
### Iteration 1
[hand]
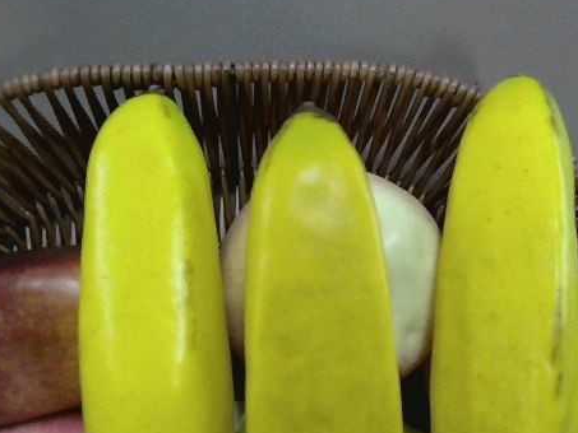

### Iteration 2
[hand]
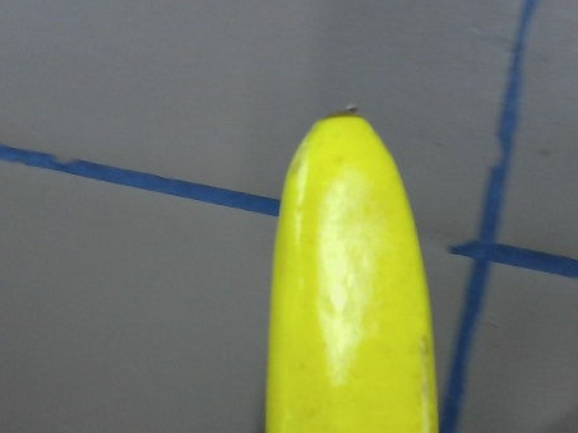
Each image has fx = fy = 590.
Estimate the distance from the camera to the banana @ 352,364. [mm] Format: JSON {"result_mm": 135}
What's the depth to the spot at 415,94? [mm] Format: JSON {"result_mm": 336}
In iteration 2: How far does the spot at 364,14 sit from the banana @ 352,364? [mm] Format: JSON {"result_mm": 263}
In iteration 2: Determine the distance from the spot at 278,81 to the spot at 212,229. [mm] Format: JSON {"result_mm": 98}
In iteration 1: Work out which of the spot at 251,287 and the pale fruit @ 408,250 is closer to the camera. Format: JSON {"result": "spot at 251,287"}
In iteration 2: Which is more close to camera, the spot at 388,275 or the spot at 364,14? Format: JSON {"result": "spot at 388,275"}
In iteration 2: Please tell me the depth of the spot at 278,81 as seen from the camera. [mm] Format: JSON {"result_mm": 357}
